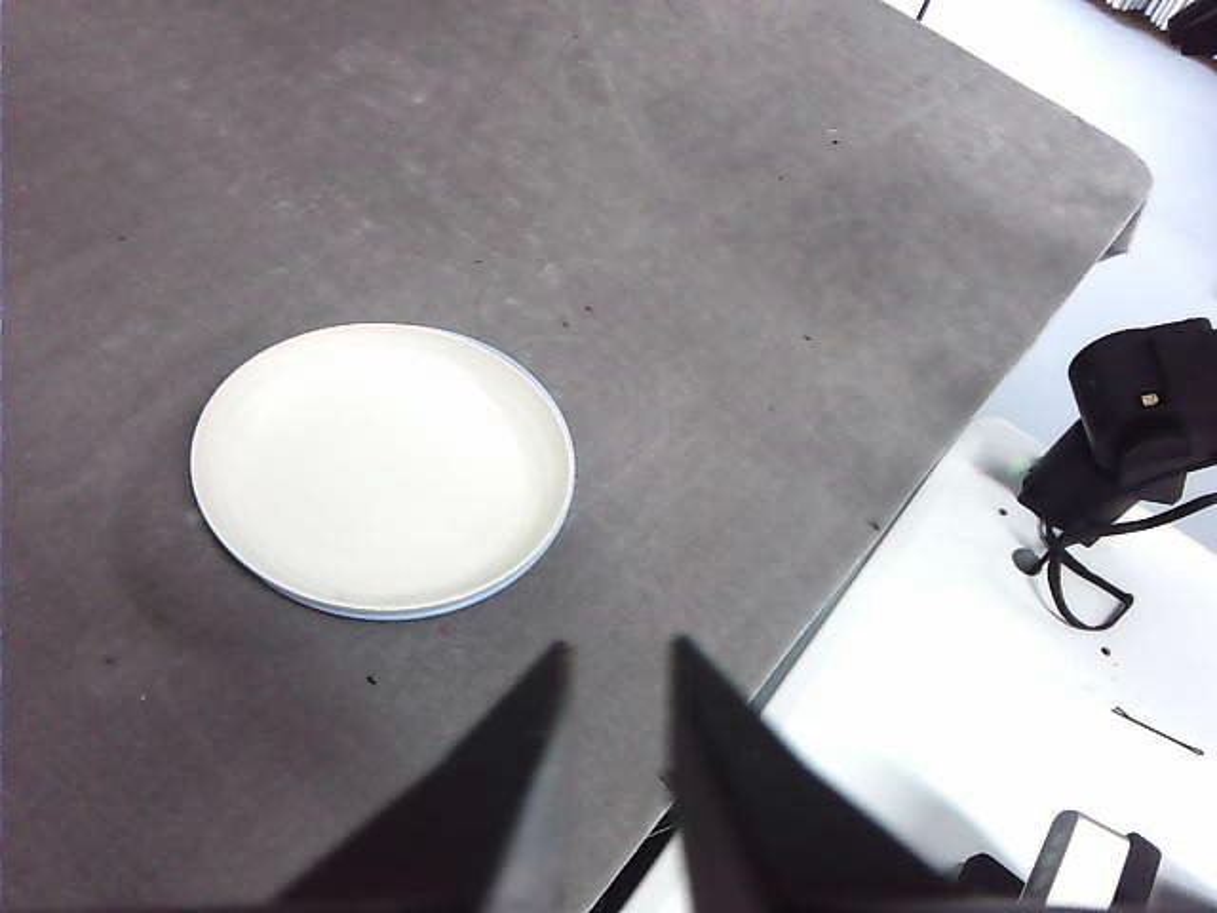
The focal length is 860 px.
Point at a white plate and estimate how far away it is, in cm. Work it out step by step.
Position in the image: (383, 466)
Edges: (191, 470), (573, 470)
Span in the image = 573 − 191 = 382 px
True span ≈ 20.8 cm
Depth = focal length × true span ÷ span in the image = 860 × 20.8 ÷ 382 = 46.8 cm
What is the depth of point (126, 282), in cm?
55.0
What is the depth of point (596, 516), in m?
0.520
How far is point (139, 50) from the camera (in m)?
0.680
